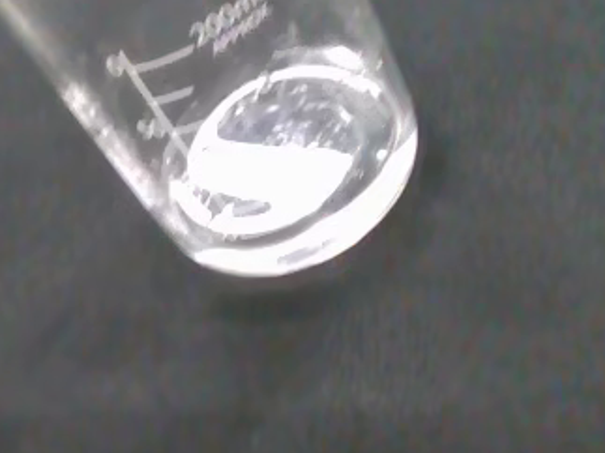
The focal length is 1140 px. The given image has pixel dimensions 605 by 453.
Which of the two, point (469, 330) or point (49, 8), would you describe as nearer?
point (49, 8)

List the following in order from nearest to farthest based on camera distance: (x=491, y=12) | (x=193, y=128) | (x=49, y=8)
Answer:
(x=49, y=8)
(x=193, y=128)
(x=491, y=12)

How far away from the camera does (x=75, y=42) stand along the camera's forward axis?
0.20m

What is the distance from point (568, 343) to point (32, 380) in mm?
119

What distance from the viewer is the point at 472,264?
236 mm

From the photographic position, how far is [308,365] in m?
0.23

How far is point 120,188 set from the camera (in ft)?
0.94

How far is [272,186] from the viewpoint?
0.23 meters

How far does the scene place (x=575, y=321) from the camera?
22.1 centimetres

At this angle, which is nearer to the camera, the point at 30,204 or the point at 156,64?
the point at 156,64

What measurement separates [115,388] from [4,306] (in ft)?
0.15

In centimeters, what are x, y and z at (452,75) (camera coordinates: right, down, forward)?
(3.4, -3.5, 26.9)

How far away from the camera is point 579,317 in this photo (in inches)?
8.70

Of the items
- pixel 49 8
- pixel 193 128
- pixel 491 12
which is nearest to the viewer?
pixel 49 8

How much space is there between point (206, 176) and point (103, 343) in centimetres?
5.4

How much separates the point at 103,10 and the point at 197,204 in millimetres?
55

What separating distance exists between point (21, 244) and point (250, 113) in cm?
9.7

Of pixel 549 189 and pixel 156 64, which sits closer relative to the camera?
pixel 156 64

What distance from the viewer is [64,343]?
0.860 feet

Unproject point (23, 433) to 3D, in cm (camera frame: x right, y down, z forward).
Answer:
(-6.2, 4.6, 25.0)

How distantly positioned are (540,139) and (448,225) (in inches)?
1.07

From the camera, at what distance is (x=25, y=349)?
265 millimetres

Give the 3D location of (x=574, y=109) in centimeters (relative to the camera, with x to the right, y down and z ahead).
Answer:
(5.7, -2.5, 25.2)
